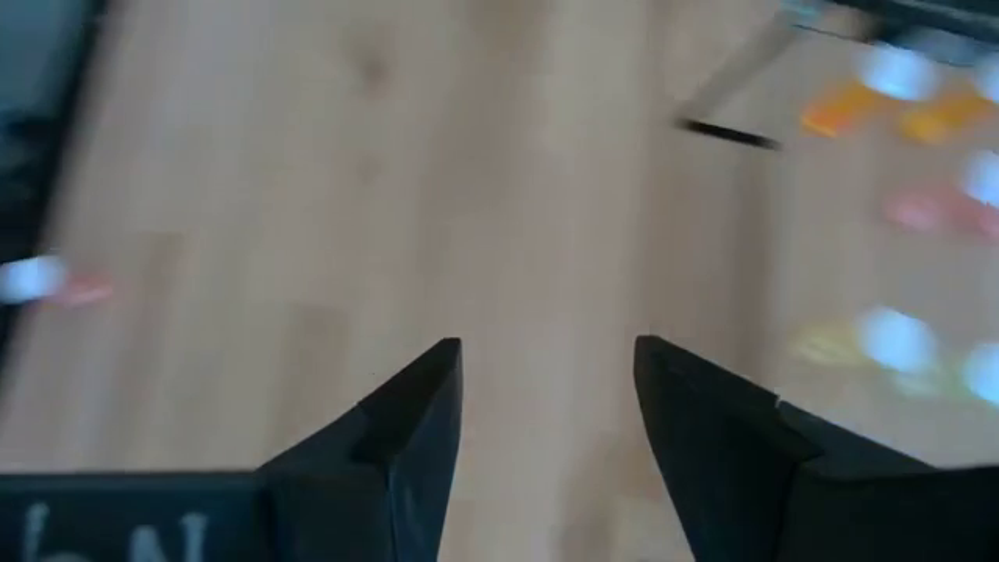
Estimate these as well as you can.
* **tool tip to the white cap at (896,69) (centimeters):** 29.4
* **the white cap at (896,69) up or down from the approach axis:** up
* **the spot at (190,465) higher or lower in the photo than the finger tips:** lower
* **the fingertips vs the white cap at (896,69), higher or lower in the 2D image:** lower
